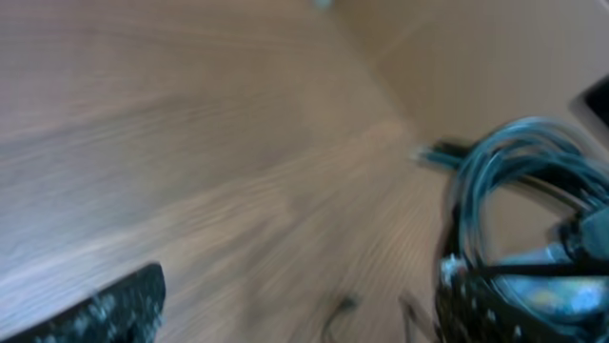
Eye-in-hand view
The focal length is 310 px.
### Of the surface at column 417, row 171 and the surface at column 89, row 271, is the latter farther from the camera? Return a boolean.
false

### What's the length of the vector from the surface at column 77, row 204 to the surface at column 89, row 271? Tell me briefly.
Just about 54 millimeters.

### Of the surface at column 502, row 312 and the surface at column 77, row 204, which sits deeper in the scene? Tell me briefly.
The surface at column 77, row 204, it's more distant.

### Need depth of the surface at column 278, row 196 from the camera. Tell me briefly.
Maybe 382 millimeters.

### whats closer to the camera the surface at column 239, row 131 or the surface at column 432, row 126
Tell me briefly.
The surface at column 239, row 131 is in front.

